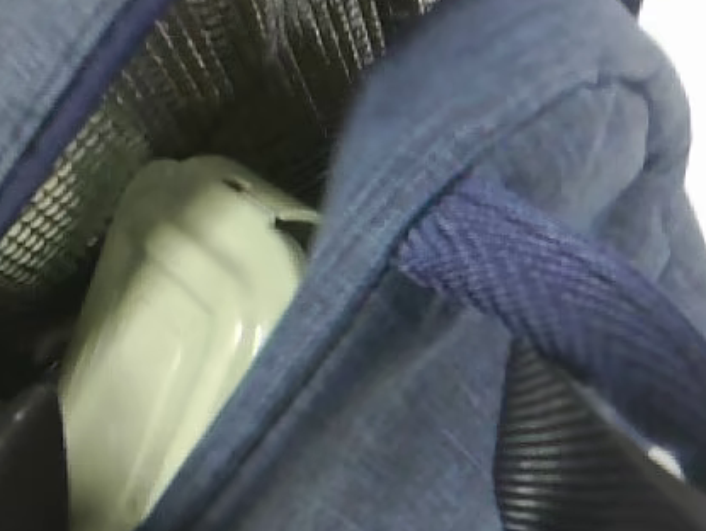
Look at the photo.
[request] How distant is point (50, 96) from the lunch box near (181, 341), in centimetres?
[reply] 7.3 cm
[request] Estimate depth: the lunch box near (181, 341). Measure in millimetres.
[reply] 190 mm
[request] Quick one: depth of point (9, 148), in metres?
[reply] 0.136 m
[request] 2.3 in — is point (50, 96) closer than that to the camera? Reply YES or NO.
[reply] NO
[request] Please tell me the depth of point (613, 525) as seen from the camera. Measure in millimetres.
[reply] 90 mm
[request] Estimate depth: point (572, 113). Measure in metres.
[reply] 0.125 m
